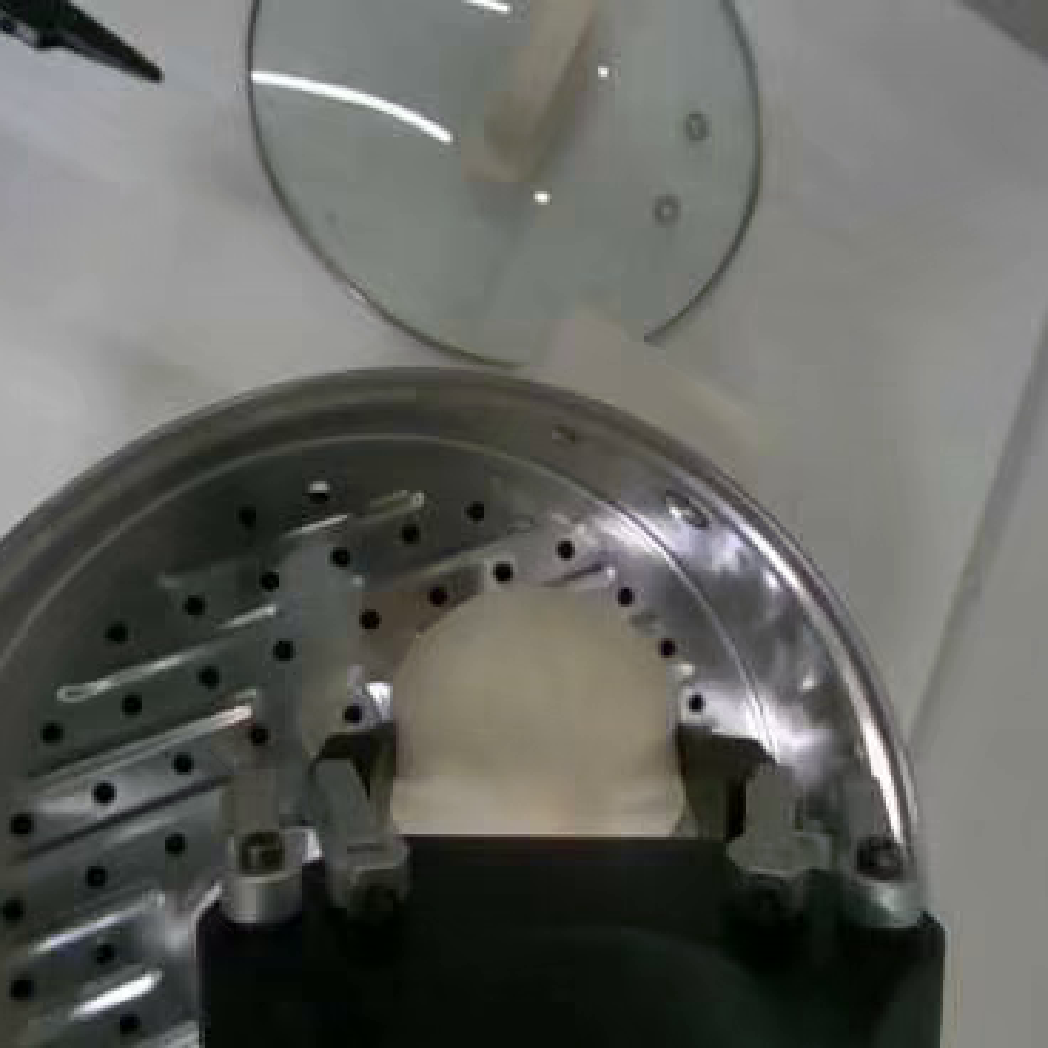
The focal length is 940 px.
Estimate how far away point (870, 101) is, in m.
0.547
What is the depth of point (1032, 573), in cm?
51.2
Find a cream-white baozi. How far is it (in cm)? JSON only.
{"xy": [528, 699], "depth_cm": 22.5}
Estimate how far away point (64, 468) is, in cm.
42.6
